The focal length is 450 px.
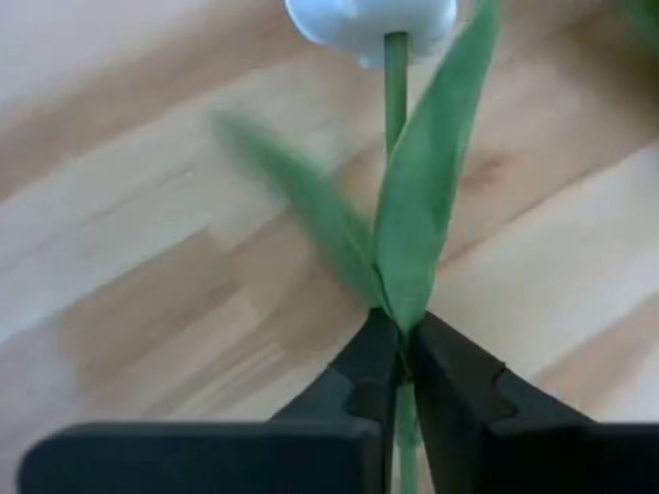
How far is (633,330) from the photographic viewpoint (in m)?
0.14

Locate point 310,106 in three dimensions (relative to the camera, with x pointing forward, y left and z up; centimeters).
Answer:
(11.5, 0.5, 3.6)

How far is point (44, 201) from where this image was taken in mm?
110

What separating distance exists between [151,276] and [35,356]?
34mm

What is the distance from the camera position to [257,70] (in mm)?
112

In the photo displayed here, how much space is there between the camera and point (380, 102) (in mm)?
117

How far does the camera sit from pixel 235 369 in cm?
12.2

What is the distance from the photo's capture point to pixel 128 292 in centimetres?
11.5

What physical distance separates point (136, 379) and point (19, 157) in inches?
2.37

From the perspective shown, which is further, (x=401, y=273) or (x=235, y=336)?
(x=235, y=336)

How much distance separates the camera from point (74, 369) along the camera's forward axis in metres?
0.12

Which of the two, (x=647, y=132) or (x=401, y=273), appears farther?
(x=647, y=132)

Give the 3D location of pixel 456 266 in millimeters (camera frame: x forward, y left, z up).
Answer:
(126, -37, -6)

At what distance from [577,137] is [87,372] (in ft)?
0.49

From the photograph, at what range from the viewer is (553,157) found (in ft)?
0.41

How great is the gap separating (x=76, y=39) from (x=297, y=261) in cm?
7.3
